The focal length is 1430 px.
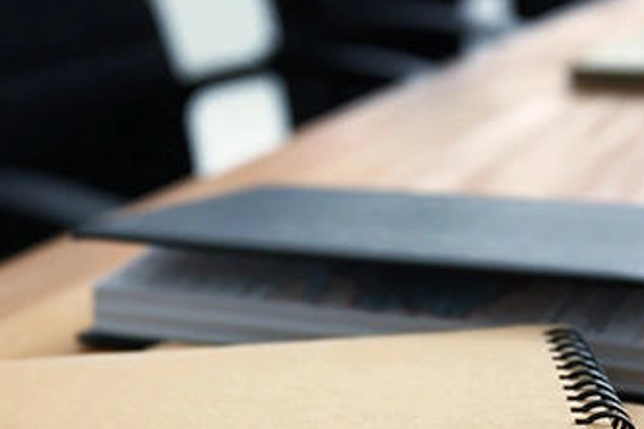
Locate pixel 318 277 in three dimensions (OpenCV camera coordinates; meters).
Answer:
(0.00, 0.03, 0.65)

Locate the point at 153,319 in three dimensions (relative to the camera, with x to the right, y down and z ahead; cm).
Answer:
(-8, 5, 64)

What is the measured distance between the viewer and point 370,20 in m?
1.83

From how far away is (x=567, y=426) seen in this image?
0.44 m

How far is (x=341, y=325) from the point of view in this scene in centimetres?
60

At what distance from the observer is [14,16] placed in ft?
4.35

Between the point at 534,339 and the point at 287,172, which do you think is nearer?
the point at 534,339

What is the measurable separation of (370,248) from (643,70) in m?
0.63

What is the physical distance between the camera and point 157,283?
650mm

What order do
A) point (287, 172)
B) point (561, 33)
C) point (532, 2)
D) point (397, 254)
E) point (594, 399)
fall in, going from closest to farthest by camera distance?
1. point (594, 399)
2. point (397, 254)
3. point (287, 172)
4. point (561, 33)
5. point (532, 2)

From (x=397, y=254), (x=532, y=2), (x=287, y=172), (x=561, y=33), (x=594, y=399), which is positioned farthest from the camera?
(x=532, y=2)

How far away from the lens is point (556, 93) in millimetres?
1153

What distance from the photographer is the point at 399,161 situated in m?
0.98

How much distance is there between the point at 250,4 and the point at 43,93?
3452 mm

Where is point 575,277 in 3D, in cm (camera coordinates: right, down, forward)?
(9, 2, 54)

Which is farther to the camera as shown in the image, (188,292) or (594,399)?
(188,292)

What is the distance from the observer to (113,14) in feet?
4.77

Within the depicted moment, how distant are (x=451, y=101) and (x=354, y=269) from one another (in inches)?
21.5

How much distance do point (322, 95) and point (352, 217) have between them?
1082 mm

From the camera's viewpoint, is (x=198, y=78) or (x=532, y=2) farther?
(x=532, y=2)

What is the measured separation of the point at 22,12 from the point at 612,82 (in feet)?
1.79

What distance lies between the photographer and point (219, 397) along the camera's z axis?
493 millimetres

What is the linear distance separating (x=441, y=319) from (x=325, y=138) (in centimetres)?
49
